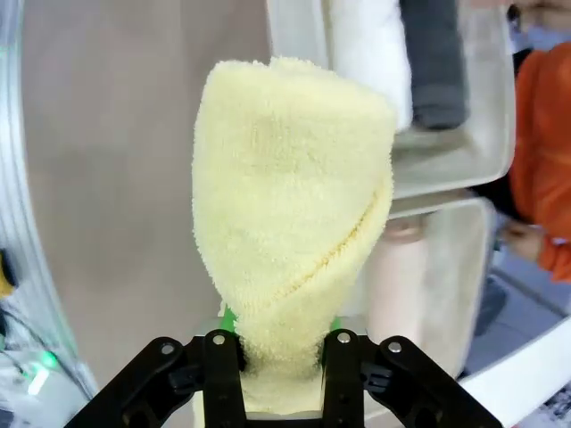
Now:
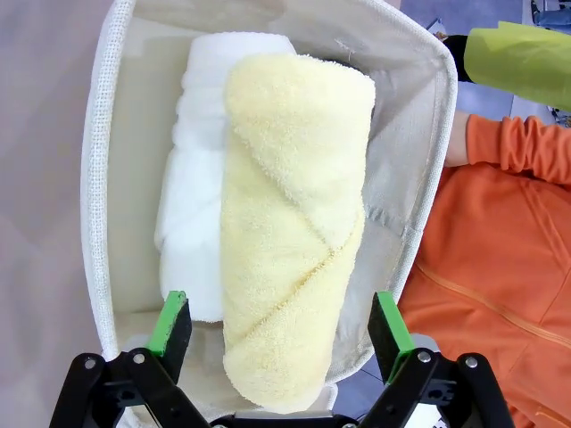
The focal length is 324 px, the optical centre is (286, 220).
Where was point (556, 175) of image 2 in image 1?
out of view
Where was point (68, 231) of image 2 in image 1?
hidden
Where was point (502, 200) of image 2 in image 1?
out of view
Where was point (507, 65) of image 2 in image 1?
out of view
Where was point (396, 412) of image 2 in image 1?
on the gripper
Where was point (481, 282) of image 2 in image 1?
out of view
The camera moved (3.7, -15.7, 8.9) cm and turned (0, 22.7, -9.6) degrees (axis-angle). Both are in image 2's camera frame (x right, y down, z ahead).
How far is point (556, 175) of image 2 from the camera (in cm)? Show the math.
In image 1: out of view, so can't triangulate
Depth by eye: about 33.5 cm
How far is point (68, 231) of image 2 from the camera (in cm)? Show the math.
In image 1: hidden, so can't triangulate
Depth by eye: about 22.2 cm
